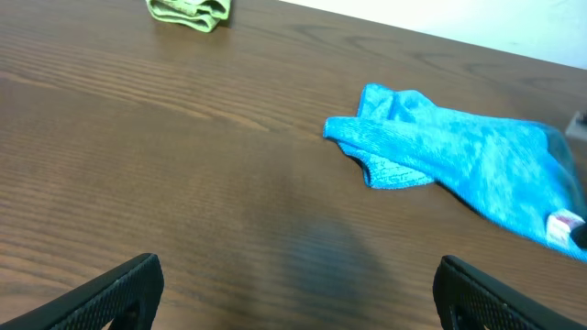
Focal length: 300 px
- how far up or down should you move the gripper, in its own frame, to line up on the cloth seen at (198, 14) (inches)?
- up by 3.2 inches
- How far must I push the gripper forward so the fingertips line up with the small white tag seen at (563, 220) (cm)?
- roughly 16.2 centimeters
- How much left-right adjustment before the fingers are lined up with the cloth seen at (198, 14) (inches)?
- left by 5.3 inches
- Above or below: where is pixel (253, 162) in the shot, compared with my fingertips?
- above
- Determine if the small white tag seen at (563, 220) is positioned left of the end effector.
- no
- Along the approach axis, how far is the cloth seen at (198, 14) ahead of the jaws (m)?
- roughly 0.387 meters
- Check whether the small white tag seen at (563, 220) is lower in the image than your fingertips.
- no
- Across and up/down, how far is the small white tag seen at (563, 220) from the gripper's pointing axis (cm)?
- right by 25.8 centimeters / down by 10.0 centimeters
